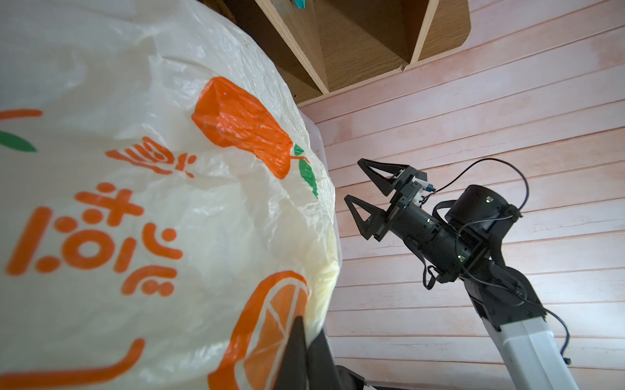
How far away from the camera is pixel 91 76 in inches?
3.16

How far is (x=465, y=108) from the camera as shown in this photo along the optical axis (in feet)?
1.824

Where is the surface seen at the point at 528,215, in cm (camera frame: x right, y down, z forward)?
(51.1, 4.7, 53.7)

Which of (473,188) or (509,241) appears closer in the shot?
(473,188)

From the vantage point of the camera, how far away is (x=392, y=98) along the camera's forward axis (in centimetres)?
59.7

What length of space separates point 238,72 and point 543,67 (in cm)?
69.2

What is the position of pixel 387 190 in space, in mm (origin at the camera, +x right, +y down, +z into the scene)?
(110, -5, 331)

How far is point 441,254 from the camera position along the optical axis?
330mm

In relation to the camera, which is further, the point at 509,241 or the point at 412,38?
the point at 509,241

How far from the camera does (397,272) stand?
62.6 centimetres

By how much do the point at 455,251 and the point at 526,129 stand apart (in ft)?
1.361

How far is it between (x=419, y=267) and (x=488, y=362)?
0.279 m

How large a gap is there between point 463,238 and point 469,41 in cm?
47.7

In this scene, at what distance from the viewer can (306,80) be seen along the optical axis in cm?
42.7

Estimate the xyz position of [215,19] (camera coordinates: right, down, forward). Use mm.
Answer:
(-59, -98, 133)

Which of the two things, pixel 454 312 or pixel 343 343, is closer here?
pixel 454 312

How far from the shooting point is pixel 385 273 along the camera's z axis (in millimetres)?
634

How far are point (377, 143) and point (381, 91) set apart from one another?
0.128 metres

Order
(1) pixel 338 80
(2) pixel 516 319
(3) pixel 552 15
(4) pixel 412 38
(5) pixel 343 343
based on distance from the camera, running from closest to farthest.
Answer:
(2) pixel 516 319, (4) pixel 412 38, (1) pixel 338 80, (3) pixel 552 15, (5) pixel 343 343

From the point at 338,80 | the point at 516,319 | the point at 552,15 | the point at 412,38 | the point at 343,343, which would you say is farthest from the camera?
the point at 343,343

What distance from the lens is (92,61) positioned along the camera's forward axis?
81 millimetres

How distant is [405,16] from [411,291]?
59.2 cm

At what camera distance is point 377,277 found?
0.642 m
